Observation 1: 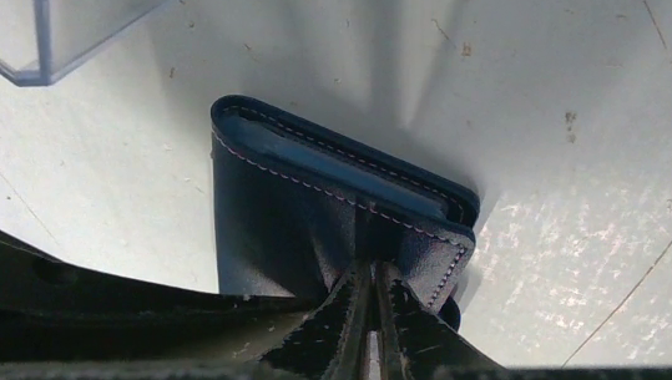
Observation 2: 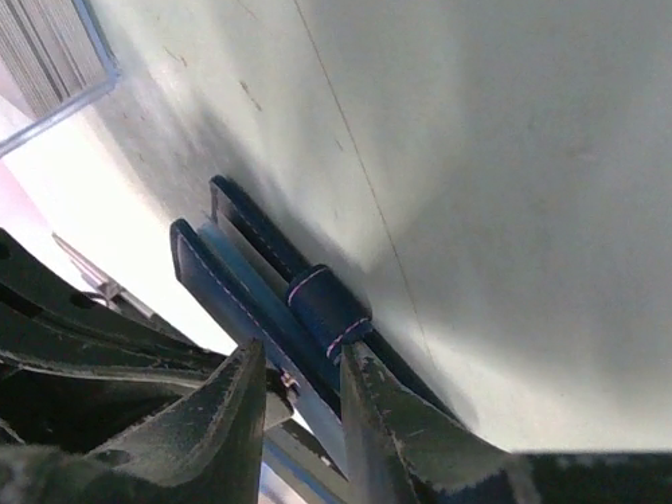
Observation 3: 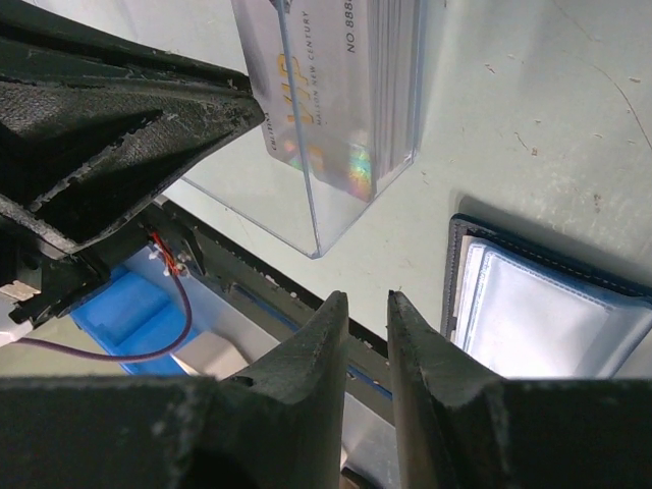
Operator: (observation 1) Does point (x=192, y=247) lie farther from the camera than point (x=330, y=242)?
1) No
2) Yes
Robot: 2
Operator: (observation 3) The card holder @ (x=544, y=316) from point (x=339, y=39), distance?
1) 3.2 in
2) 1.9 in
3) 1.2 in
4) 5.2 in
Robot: 4
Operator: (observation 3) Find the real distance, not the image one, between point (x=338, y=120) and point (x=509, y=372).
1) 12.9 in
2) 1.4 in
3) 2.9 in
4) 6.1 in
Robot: 4
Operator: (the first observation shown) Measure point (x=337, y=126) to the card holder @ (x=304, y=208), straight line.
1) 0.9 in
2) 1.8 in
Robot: 1
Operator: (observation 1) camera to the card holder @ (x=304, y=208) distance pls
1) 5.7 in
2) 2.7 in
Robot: 1
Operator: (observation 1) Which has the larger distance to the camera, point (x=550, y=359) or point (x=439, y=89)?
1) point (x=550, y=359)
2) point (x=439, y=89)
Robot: 1
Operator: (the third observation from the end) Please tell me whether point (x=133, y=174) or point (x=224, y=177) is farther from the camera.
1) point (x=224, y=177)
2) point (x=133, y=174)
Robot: 2
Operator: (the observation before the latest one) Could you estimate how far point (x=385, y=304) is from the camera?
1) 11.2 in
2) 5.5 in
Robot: 2
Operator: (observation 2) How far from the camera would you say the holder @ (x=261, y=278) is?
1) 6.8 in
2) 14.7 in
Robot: 1
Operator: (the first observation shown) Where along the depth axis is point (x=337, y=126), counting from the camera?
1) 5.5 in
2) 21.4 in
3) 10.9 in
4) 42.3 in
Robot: 1
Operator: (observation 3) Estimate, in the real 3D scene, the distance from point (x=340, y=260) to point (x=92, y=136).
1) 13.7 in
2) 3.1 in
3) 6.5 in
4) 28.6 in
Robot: 3
